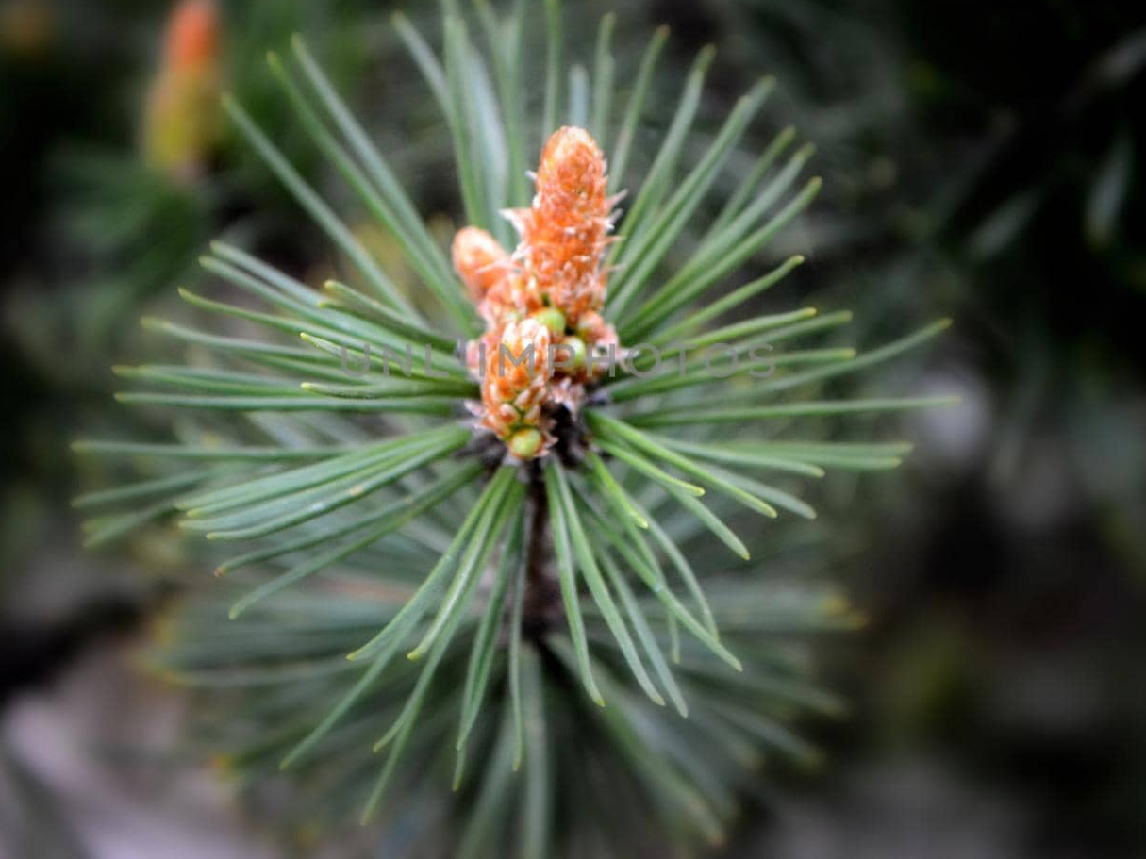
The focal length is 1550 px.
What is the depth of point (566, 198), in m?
0.147
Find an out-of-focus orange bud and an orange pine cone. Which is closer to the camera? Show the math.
Out-of-focus orange bud: at (185, 93), depth ≈ 23.8 cm
Orange pine cone: at (569, 223), depth ≈ 14.8 cm
Comparison: 14.8 < 23.8
Closer to the camera: orange pine cone
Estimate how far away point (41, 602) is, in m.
0.254
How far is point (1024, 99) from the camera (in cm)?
22.9
